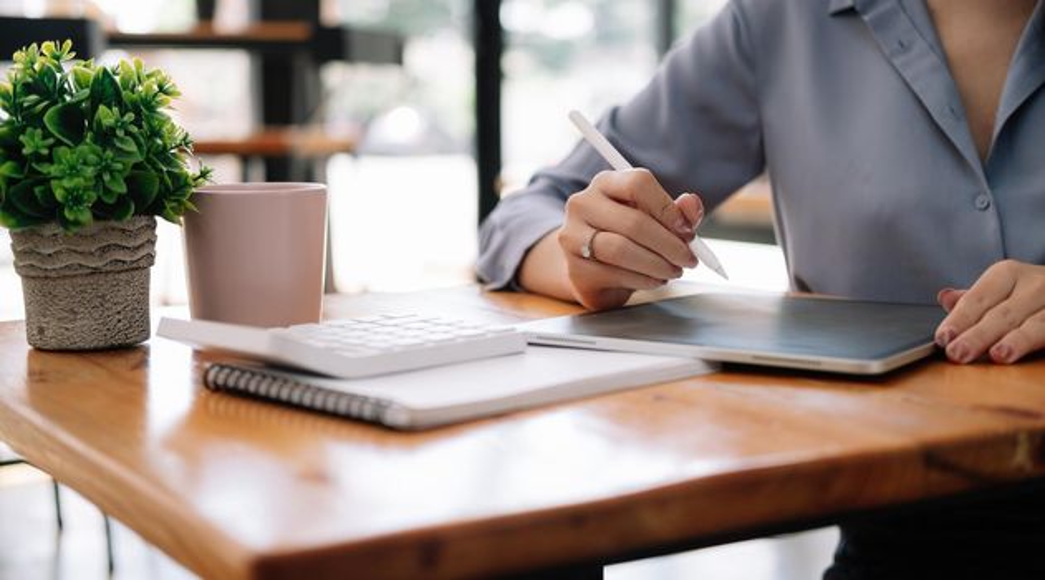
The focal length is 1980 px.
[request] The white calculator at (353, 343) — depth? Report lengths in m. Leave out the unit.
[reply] 1.18
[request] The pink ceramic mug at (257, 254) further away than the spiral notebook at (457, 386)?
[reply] yes
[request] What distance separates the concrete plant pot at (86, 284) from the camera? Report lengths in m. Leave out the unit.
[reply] 1.31
